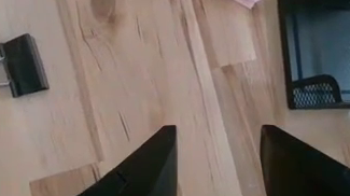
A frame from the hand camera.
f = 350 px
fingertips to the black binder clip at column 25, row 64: 139 millimetres.
